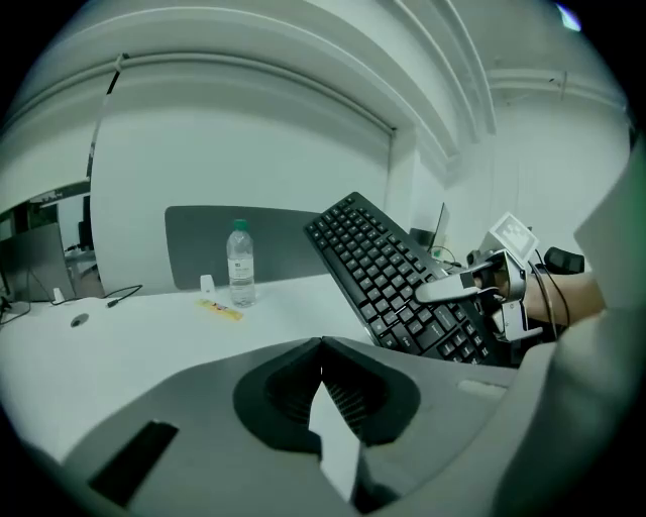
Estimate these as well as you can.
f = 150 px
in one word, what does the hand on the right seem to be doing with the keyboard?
holding
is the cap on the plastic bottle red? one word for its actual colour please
green
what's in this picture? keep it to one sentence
a fisheye view over a gripper shows a white desk with a clear water bottle and a small yellow item on it, while a hand wearing some kind of device holds up a black keyboard on the right.
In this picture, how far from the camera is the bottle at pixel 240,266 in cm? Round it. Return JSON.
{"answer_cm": 33}
